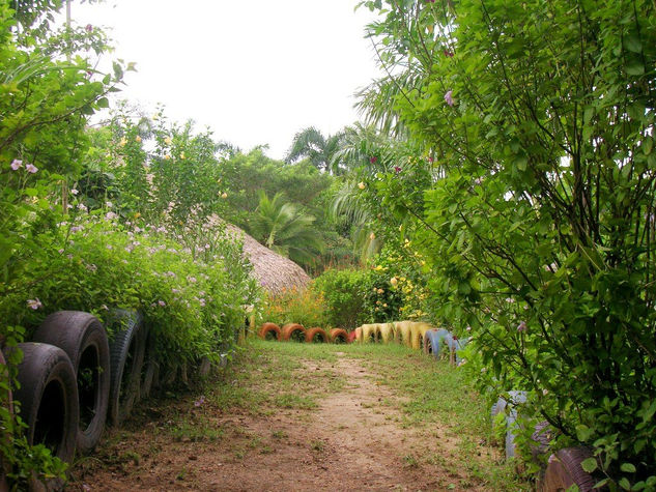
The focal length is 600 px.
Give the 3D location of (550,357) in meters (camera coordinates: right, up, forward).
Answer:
(0.83, -0.42, 2.23)

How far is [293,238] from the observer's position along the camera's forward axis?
98.2 ft

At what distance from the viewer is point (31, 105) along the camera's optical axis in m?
2.13

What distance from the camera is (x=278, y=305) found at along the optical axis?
1483 cm

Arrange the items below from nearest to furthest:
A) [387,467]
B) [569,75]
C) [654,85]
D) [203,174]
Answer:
[654,85] → [569,75] → [387,467] → [203,174]

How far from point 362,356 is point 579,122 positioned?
24.8 ft

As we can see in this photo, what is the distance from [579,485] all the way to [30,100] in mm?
2422

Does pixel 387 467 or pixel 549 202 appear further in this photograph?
pixel 387 467

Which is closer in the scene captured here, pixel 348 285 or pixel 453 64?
pixel 453 64

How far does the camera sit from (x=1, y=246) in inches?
75.9

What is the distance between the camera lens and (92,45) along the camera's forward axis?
5.96m

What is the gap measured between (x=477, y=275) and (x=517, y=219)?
0.30m

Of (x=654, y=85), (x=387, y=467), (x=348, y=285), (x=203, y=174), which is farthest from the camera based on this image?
(x=348, y=285)

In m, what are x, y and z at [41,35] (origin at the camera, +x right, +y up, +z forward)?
(-3.21, 2.36, 6.70)

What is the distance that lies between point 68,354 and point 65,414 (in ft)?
0.96

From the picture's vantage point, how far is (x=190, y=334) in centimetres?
471

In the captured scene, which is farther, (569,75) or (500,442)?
(500,442)

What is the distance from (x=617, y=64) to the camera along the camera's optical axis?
1861 mm

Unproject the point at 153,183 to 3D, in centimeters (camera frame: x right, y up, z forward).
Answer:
(-269, 96, 922)

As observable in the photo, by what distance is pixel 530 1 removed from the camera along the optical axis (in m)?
2.10

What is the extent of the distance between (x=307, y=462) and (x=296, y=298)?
11.6m

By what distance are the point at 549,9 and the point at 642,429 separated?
1.47m

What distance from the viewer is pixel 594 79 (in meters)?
2.18
